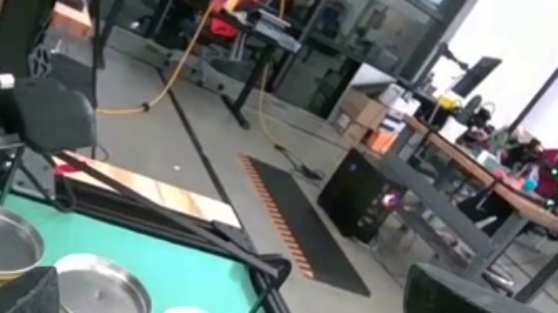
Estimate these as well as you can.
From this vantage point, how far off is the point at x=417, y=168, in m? Approx. 4.00m.
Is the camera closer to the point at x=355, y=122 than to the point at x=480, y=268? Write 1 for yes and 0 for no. 0
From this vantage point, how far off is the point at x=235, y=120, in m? Approx. 4.78m.
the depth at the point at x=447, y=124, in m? Approx. 3.86m.
